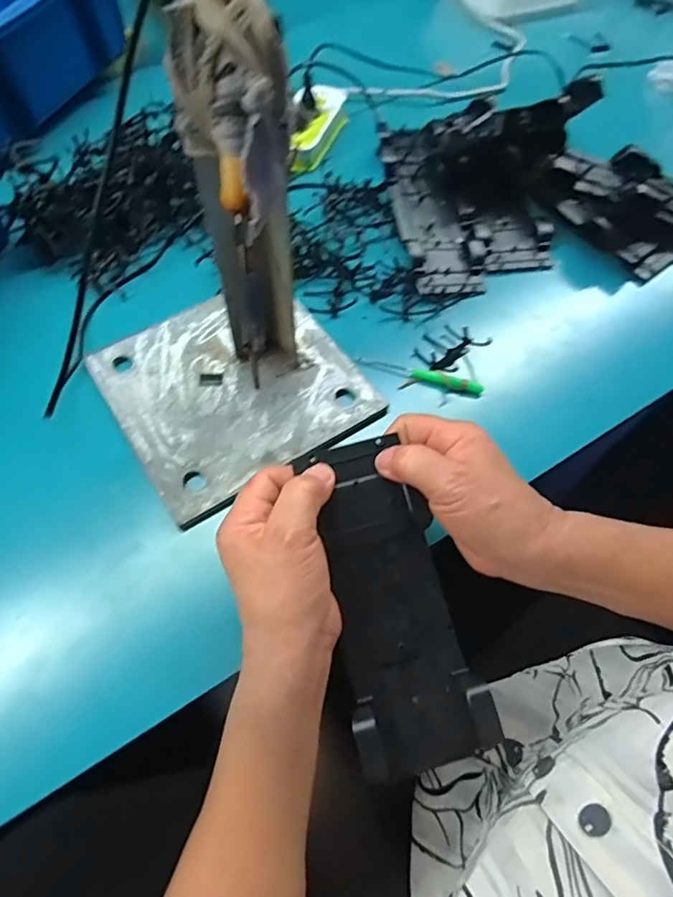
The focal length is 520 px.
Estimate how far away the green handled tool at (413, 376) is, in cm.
45.8
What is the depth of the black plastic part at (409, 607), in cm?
31.0
